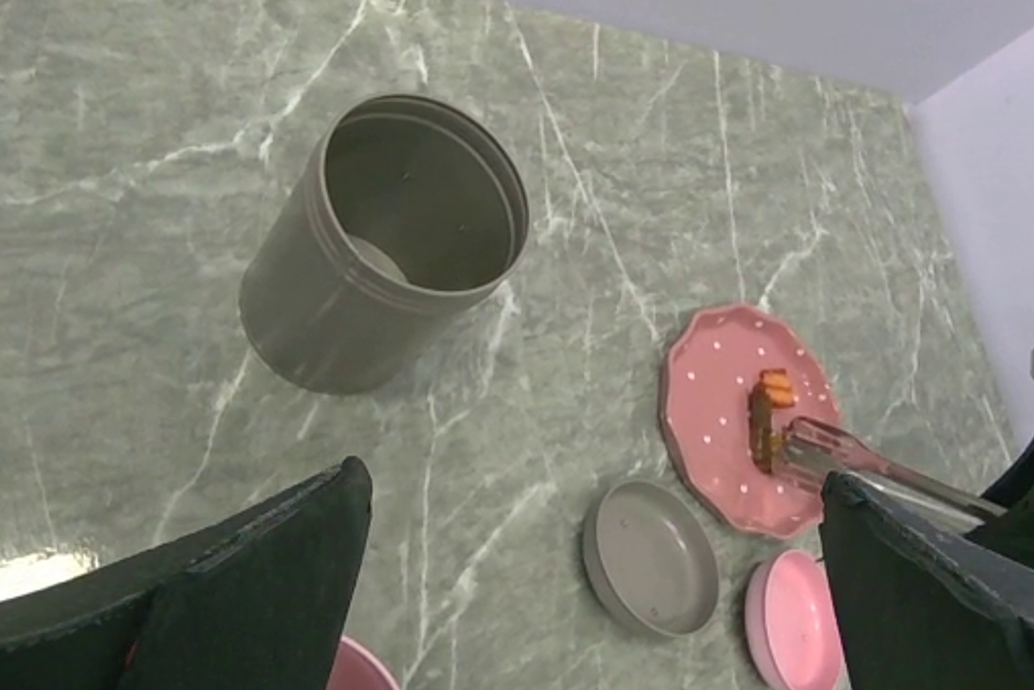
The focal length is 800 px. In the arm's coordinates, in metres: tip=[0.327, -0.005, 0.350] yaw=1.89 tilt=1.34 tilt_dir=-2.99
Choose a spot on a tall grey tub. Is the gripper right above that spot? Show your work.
Tall grey tub: pixel (389, 235)
Where the gripper would land: (243, 635)
Offset right in the picture ~ 0.034 m
Offset up in the picture ~ 0.236 m
Picture right, in the arm's axes = (cos(yaw), sin(yaw)) = (cos(1.89), sin(1.89)) = (-0.314, 0.949)
Picture up, in the arm's axes = (-sin(yaw), cos(yaw)) = (-0.949, -0.314)
Move = offset right * picture right + offset up * picture up = 0.034 * (-0.314, 0.949) + 0.236 * (-0.949, -0.314) = (-0.235, -0.042) m
Target = tip + move = (0.327, -0.005) + (-0.235, -0.042) = (0.092, -0.047) m
Length of the move = sqrt((-0.235)**2 + (-0.042)**2) = 0.239 m
Lined up (within 0.02 m)? 0.239 >= 0.02, so no
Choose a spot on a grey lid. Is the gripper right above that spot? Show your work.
Grey lid: pixel (652, 556)
Where the gripper would land: (243, 635)
Offset right in the picture ~ 0.262 m
Offset up in the picture ~ 0.075 m
Picture right, in the arm's axes = (cos(yaw), sin(yaw)) = (cos(1.89), sin(1.89)) = (-0.314, 0.949)
Picture up, in the arm's axes = (-sin(yaw), cos(yaw)) = (-0.949, -0.314)
Move = offset right * picture right + offset up * picture up = 0.262 * (-0.314, 0.949) + 0.075 * (-0.949, -0.314) = (-0.153, 0.225) m
Target = tip + move = (0.327, -0.005) + (-0.153, 0.225) = (0.174, 0.220) m
Length of the move = sqrt((-0.153)**2 + 0.225**2) = 0.272 m
Lined up (within 0.02 m)? 0.272 >= 0.02, so no
